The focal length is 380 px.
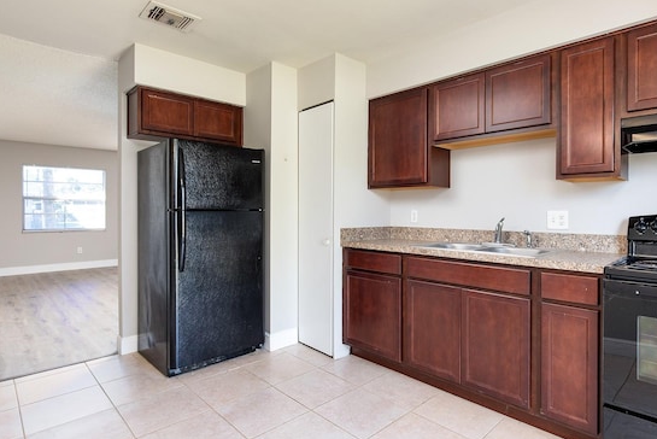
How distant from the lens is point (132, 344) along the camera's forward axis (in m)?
3.25

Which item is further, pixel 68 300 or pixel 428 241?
pixel 68 300

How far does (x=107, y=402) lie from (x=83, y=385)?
384 millimetres

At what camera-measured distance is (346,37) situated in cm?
270

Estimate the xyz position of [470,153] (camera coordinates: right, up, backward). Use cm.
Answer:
(107, 49, -283)

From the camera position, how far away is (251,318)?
3.13m

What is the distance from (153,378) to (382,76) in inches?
110

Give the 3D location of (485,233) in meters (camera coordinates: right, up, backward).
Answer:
(1.14, -0.10, -2.75)

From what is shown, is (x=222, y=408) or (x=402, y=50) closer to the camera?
(x=222, y=408)

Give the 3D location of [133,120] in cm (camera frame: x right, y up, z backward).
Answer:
(-152, 78, -304)

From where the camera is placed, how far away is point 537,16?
7.07 feet

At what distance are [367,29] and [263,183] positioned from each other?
1.44 m

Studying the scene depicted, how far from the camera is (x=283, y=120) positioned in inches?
129

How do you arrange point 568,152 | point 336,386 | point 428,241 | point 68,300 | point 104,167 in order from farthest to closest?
point 104,167, point 68,300, point 428,241, point 336,386, point 568,152

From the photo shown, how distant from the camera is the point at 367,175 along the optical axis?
321 centimetres

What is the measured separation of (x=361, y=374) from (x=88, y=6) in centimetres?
295

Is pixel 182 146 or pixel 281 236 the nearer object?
pixel 182 146

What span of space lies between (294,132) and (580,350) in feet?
8.33

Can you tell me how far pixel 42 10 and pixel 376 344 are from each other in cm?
308

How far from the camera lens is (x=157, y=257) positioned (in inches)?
114

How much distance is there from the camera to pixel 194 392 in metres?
2.52

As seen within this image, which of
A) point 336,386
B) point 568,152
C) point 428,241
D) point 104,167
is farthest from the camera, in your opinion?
point 104,167

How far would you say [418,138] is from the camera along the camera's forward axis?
2805 millimetres
